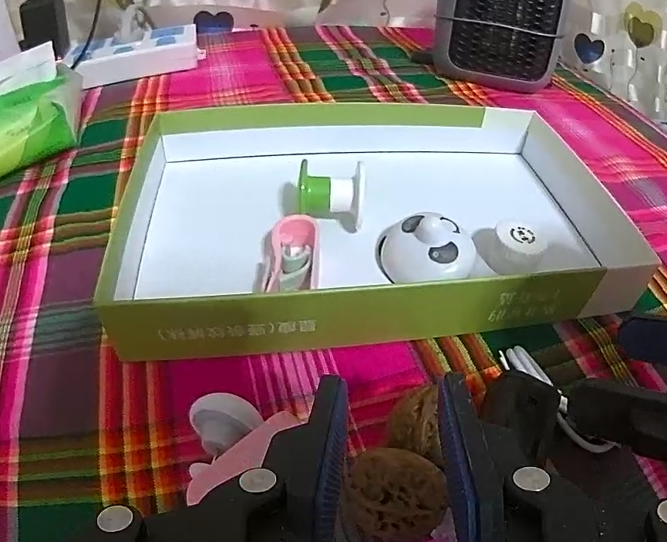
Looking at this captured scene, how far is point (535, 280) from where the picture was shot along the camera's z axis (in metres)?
0.172

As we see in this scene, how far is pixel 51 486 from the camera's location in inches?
5.35

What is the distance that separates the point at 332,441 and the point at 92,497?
10.4 centimetres

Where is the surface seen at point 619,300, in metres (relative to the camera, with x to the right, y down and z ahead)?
(0.135, 0.015, 0.196)

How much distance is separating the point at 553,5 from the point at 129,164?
14.09 inches

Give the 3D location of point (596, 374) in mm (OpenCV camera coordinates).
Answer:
(112, 46, 178)

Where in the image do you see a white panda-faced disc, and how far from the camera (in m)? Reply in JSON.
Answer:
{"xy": [426, 249], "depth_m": 0.201}

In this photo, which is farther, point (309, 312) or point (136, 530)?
point (309, 312)

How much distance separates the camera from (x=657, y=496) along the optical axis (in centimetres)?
13.6

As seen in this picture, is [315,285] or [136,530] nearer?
[136,530]

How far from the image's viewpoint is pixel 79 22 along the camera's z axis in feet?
1.361

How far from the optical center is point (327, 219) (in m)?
0.241

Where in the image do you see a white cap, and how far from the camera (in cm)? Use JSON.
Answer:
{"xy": [518, 241], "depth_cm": 20.9}

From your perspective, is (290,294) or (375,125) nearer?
(290,294)

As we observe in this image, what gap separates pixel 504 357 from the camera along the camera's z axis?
181 millimetres

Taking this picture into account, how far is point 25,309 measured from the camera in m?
0.191

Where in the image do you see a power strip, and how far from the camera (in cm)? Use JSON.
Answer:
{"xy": [136, 51], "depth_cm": 37.0}

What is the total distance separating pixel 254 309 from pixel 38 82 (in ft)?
0.856

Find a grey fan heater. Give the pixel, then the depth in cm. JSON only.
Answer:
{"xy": [503, 13], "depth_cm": 34.5}

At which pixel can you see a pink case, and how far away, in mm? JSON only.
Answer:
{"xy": [291, 255], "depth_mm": 199}

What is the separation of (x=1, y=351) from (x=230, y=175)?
157 millimetres

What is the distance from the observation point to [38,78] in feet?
0.889
